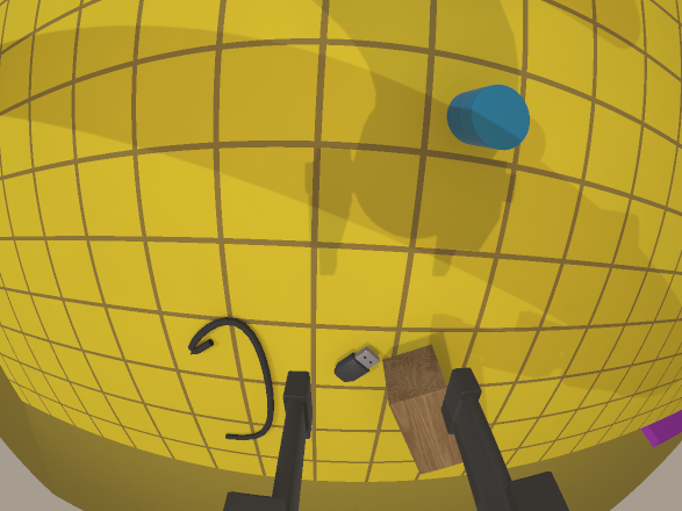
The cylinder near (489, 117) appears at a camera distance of 127 millimetres.
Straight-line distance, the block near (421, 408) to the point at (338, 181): 151 millimetres.
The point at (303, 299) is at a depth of 207 millimetres.
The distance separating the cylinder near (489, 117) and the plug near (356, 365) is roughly 177 millimetres.
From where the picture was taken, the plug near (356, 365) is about 216 millimetres away.
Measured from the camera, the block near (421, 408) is 185 millimetres away.
